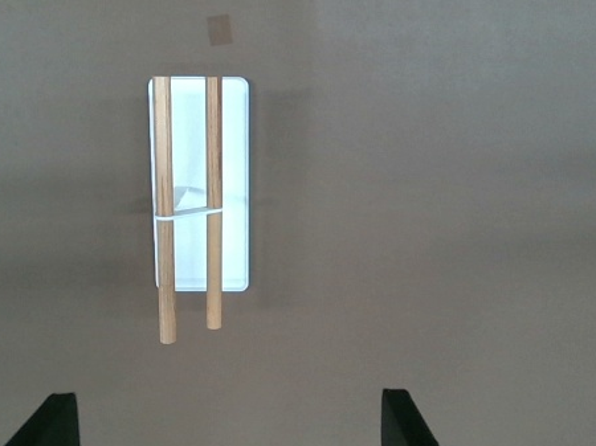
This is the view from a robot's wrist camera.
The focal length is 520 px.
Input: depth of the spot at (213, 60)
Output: About 21.1in.
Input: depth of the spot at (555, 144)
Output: About 23.4in.
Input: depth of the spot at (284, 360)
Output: About 24.8in.
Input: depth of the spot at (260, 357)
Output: About 24.7in.
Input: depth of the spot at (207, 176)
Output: About 18.2in.
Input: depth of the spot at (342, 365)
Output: About 25.2in.
